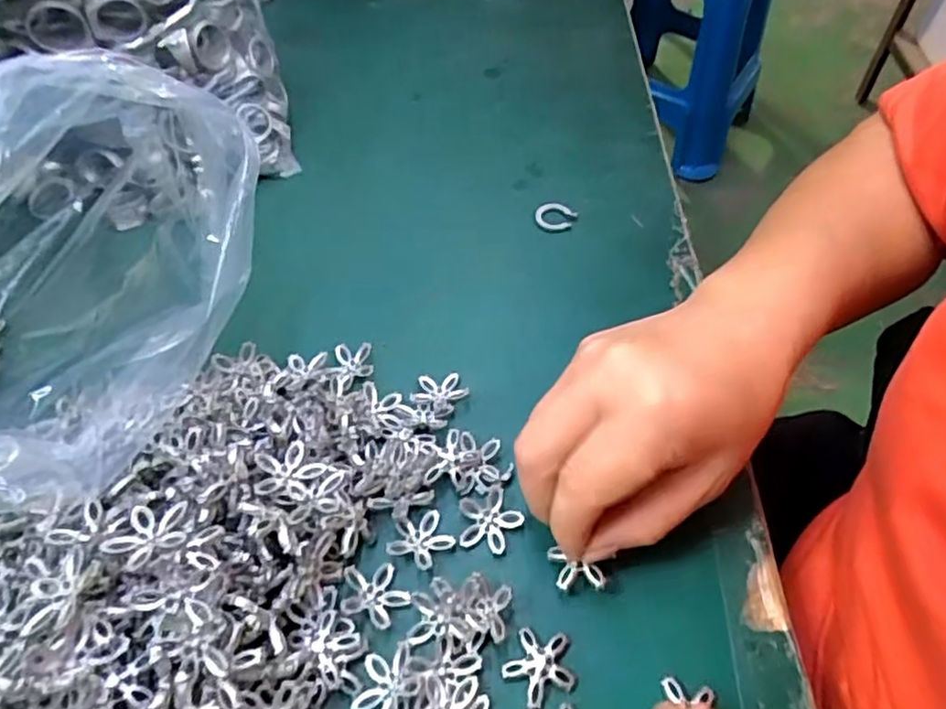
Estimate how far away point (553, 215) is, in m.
0.384
